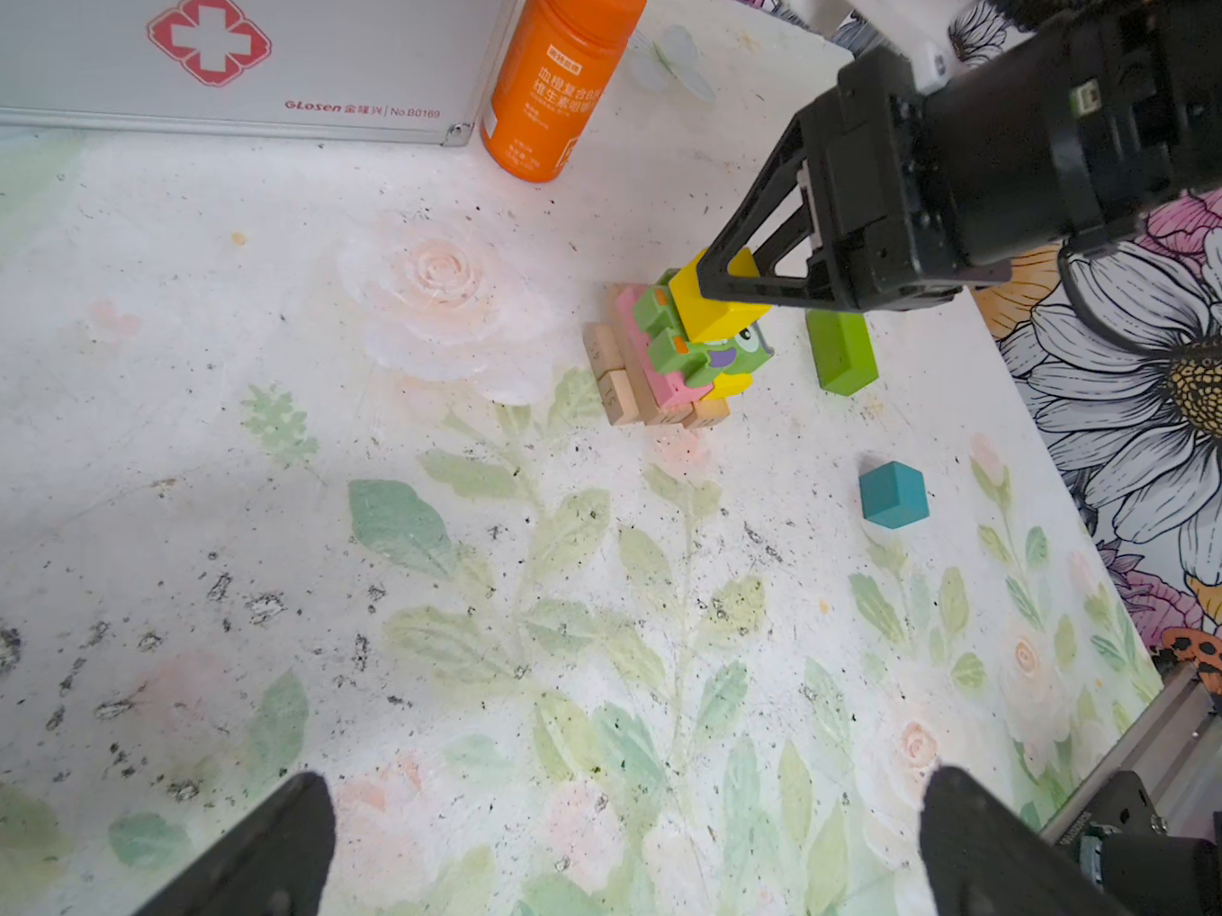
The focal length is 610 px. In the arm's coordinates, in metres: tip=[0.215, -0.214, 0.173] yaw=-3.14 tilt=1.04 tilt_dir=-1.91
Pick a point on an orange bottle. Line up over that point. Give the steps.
Orange bottle: at (584, 4)
Where the gripper would land: (402, 812)
Gap right in the image ≈ 0.008 m
Gap up in the image ≈ 0.310 m
Image right, in the arm's axes = (cos(yaw), sin(yaw)) = (cos(-3.14), sin(-3.14)) = (-1.000, -0.002)
Image up, in the arm's axes = (-sin(yaw), cos(yaw)) = (0.002, -1.000)
Move = gap right × image right + gap up × image up = 0.008 × (-1.000, -0.002) + 0.310 × (0.002, -1.000) = (-0.007, -0.310) m
Target = tip + move = (0.215, -0.214) + (-0.007, -0.310) = (0.208, -0.524) m
Distance to move = √((-0.007)² + (-0.310)²) = 0.310 m
Lined up to begin with (within 0.02 m)? 0.310 ≥ 0.02, so no
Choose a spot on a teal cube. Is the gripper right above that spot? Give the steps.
Teal cube: at (896, 503)
Where the gripper would land: (402, 812)
Gap right in the image ≈ 0.277 m
Gap up in the image ≈ 0.164 m
Image right, in the arm's axes = (cos(yaw), sin(yaw)) = (cos(-3.14), sin(-3.14)) = (-1.000, -0.002)
Image up, in the arm's axes = (-sin(yaw), cos(yaw)) = (0.002, -1.000)
Move = gap right × image right + gap up × image up = 0.277 × (-1.000, -0.002) + 0.164 × (0.002, -1.000) = (-0.277, -0.165) m
Target = tip + move = (0.215, -0.214) + (-0.277, -0.165) = (-0.062, -0.379) m
Distance to move = √((-0.277)² + (-0.165)²) = 0.322 m
Lined up (within 0.02 m)? 0.322 ≥ 0.02, so no
